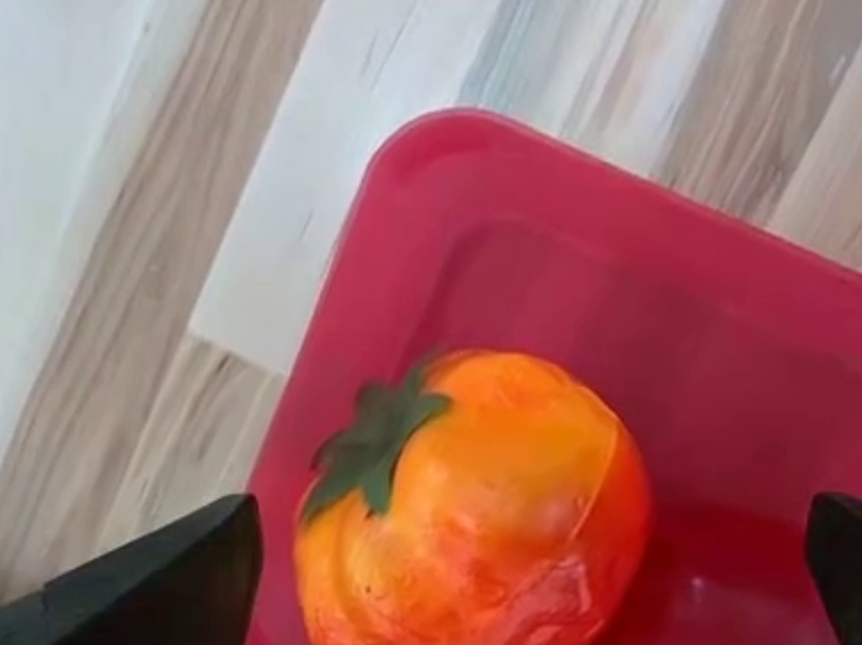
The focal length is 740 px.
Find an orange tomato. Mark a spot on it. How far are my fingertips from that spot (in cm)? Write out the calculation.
Where the fingertips would meet: pixel (535, 533), depth ≈ 11.0 cm
Orange tomato: pixel (463, 579), depth ≈ 12.7 cm
Ahead = object depth - fingertip depth = 12.7 - 11.0 = 1.7 cm
Right of the fingertips ≈ -1.1 cm
Down from the fingertips ≈ 1.1 cm
Distance = √(ahead² + right² + down²) = √(1.7² + (-1.1)² + 1.1²) = 2.3 cm
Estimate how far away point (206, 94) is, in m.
0.20
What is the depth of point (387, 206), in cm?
20.3
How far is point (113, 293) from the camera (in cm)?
21.4
